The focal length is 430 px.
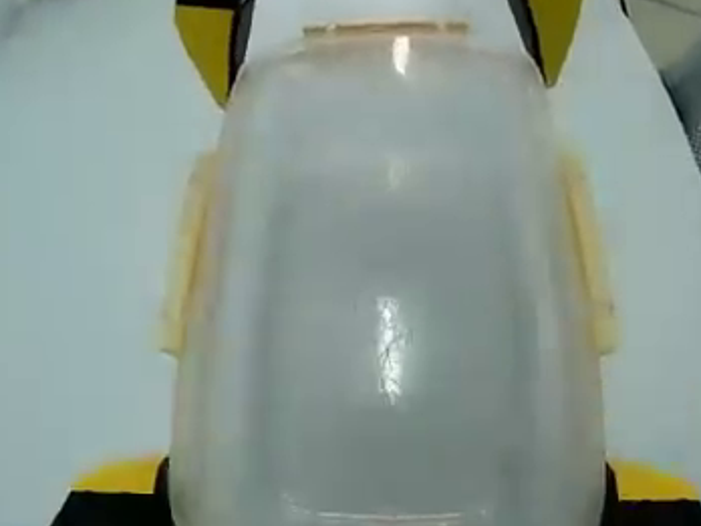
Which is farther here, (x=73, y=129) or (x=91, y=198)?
(x=73, y=129)

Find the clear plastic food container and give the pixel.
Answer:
[387, 313]

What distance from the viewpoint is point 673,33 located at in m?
1.28

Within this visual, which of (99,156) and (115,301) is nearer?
(115,301)

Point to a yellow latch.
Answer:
(190,260)

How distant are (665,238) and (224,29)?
0.22 m

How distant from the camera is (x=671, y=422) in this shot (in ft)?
0.46

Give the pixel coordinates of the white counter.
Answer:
(15, 232)

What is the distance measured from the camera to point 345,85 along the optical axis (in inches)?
5.04

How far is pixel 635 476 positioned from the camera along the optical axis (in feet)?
0.26

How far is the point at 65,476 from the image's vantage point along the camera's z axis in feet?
0.54

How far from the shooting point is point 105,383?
0.18 m

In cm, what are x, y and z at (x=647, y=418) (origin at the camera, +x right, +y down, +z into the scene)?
(12.8, 6.8, 14.3)

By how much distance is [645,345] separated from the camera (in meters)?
0.15

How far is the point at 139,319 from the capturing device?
0.19m

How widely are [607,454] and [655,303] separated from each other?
0.07 m

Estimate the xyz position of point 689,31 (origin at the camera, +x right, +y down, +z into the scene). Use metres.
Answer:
(1.537, -1.098, 1.278)

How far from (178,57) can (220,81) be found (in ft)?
0.57

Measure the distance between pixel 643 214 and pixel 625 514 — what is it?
6.52 inches

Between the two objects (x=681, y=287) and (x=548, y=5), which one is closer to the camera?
(x=548, y=5)
